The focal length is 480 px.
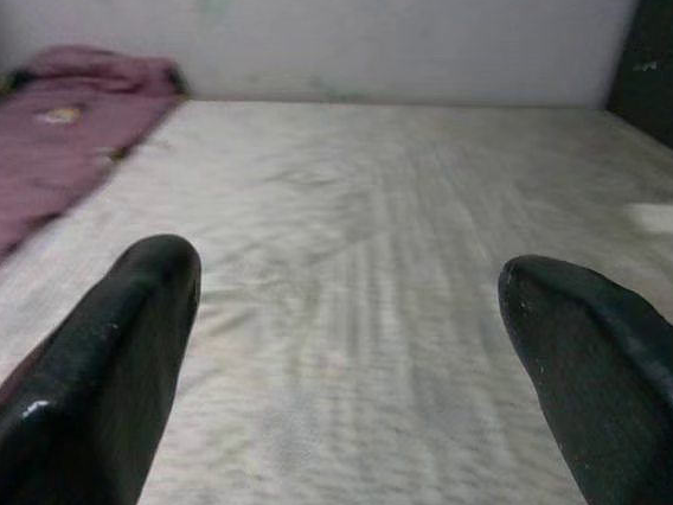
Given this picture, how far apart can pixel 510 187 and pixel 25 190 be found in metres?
0.935

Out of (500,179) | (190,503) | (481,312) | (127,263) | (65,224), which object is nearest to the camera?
(127,263)

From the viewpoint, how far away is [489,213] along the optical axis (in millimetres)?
890

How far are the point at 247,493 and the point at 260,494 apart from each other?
0.012 meters

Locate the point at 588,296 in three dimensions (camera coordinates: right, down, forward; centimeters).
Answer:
(4.0, 0.7, 7.8)

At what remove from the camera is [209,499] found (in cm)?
43.2

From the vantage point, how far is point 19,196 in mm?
847

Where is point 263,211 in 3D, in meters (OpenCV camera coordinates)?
(-0.134, -0.075, 0.873)

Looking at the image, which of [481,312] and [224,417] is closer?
[224,417]

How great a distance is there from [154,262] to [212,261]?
674mm

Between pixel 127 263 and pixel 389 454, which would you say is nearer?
pixel 127 263

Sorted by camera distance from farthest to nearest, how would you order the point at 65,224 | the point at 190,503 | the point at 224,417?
1. the point at 65,224
2. the point at 224,417
3. the point at 190,503

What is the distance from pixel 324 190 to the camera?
94.7cm

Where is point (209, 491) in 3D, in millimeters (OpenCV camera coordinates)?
(-116, 217, 438)

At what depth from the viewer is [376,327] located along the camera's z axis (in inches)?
24.65

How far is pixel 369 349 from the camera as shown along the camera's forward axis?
0.593 m

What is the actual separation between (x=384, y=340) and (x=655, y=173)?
840 mm

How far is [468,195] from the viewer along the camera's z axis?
0.952 meters

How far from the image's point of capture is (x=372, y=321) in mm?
635

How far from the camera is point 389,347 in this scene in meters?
0.596

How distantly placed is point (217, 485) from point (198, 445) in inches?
1.92

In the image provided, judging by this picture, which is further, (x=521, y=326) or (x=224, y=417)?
(x=224, y=417)

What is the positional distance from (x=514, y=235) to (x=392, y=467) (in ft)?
1.645
